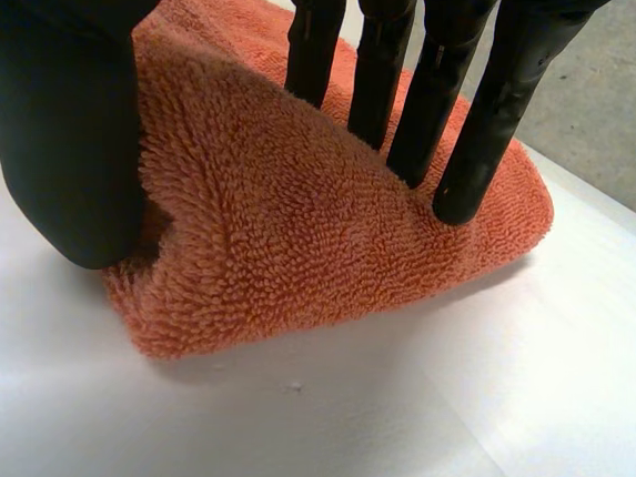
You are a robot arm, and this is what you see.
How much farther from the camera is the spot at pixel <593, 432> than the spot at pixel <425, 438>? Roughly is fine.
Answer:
around 23 mm
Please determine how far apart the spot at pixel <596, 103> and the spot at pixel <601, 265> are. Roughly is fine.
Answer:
around 409 mm
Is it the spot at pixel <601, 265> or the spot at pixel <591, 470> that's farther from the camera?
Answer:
the spot at pixel <601, 265>
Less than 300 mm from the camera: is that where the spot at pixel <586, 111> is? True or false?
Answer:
false
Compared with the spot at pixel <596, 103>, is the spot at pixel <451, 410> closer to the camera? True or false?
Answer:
true
